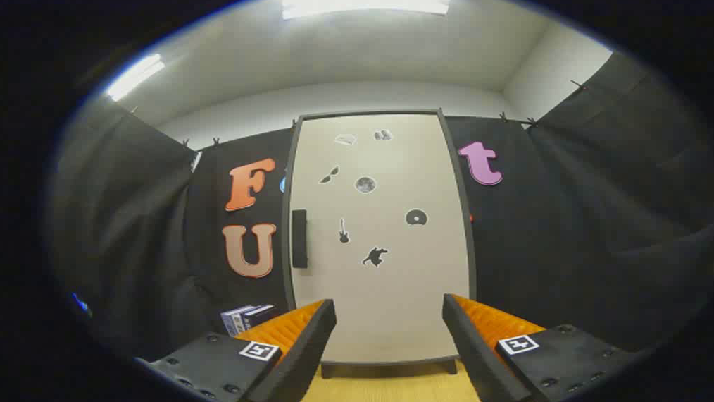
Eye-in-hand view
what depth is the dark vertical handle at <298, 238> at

46.6cm

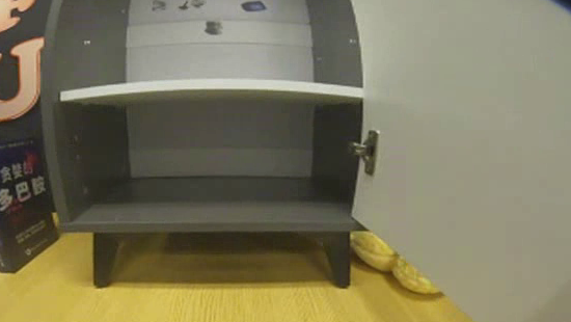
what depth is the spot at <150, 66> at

73.1cm

